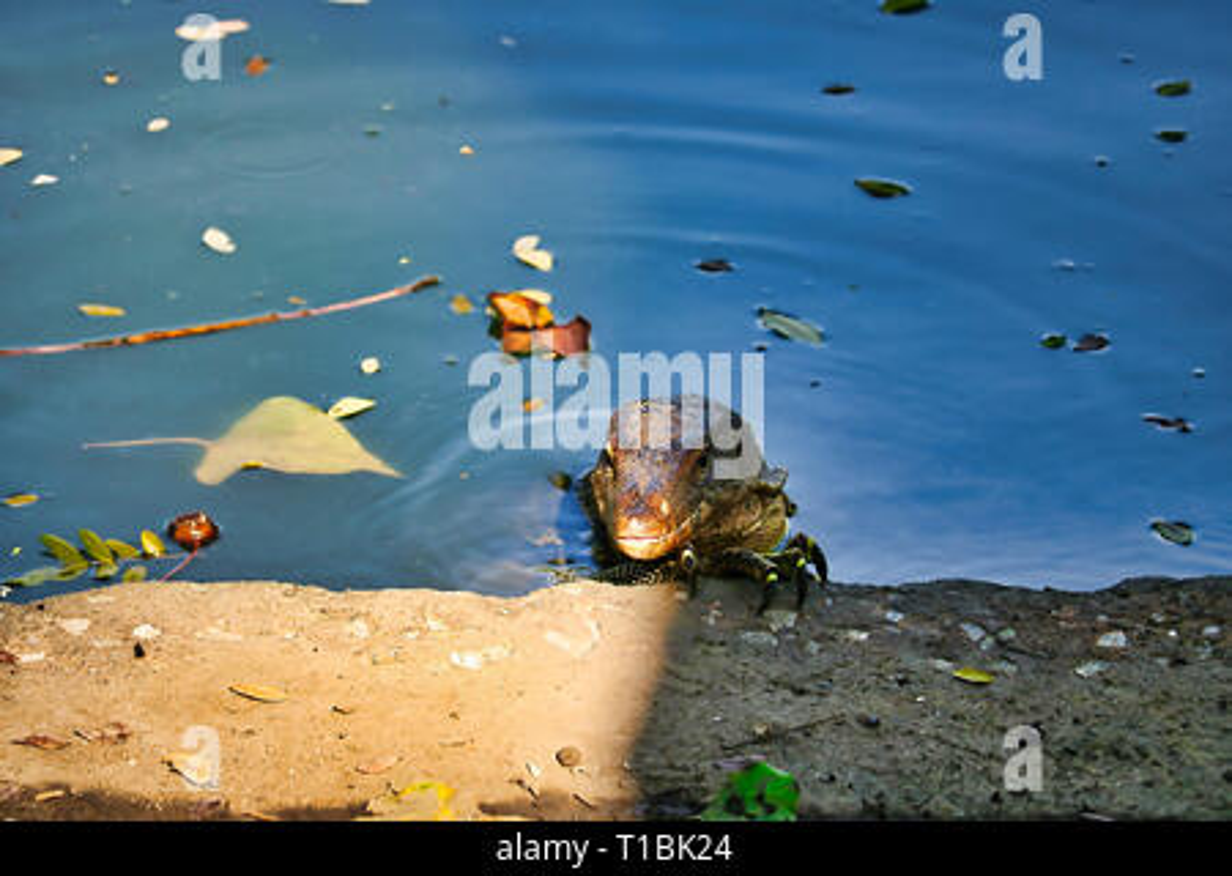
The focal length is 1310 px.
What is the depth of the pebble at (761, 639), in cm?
372.9
